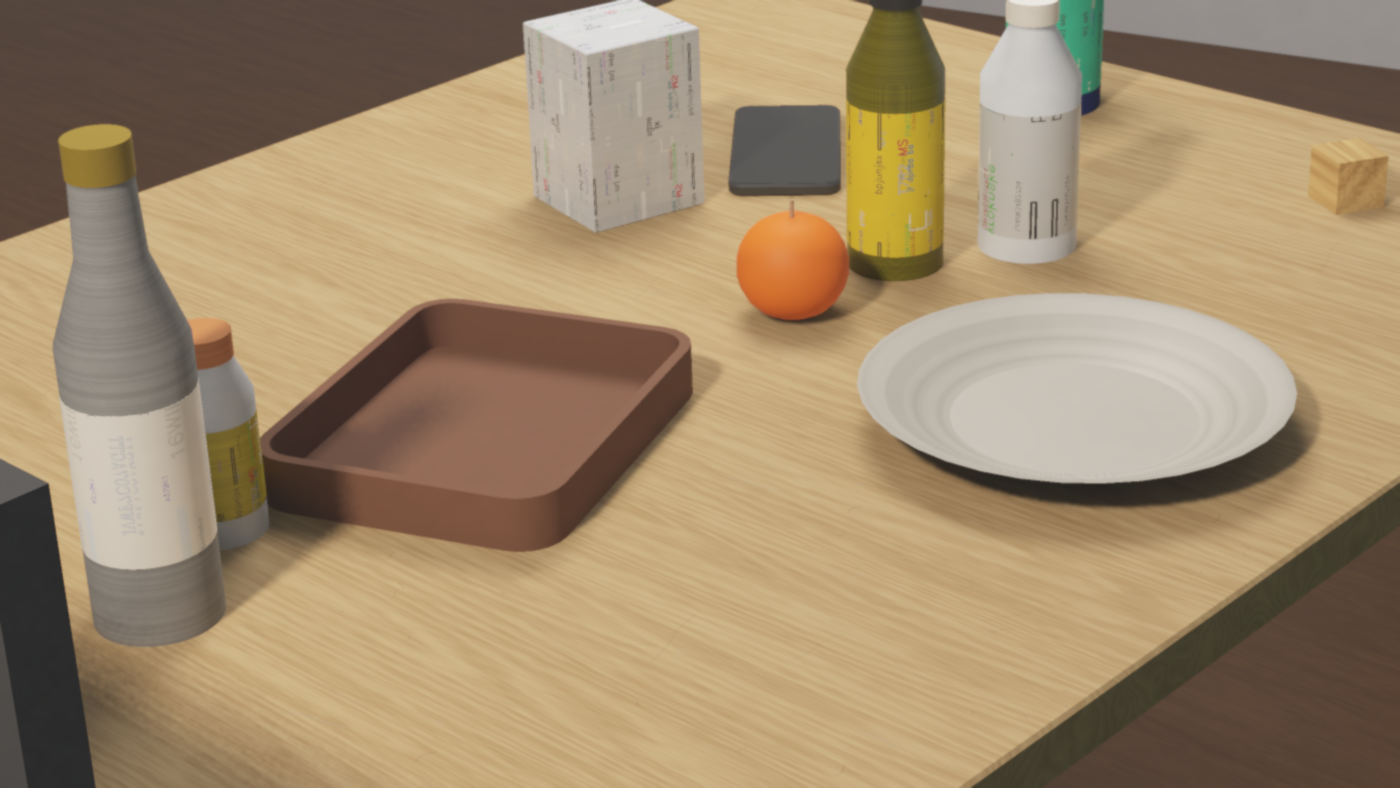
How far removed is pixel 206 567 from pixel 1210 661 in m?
0.453

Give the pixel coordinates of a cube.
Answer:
(1348, 176)

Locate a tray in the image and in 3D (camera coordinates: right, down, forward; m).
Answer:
(479, 424), at (-0.114, 0.016, 1.385)

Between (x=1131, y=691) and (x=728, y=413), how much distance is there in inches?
12.21

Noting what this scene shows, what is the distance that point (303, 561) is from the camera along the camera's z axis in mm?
1267

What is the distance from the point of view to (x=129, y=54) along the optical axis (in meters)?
4.067

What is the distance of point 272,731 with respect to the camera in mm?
1136

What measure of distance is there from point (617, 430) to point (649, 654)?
0.170 meters

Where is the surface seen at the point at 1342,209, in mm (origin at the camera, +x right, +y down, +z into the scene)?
(384, -110, 1610)

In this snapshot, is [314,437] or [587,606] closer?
[587,606]

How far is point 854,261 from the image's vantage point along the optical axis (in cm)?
155.1

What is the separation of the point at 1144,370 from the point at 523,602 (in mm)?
381

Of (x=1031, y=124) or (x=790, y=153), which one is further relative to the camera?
(x=790, y=153)

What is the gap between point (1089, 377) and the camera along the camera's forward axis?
1411mm

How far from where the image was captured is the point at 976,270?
1.551 meters

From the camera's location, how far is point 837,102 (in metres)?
1.813

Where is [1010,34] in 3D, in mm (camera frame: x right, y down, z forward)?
(176, -203, 1520)

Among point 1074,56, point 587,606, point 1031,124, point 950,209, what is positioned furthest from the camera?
point 1074,56

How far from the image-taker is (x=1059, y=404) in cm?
138.3
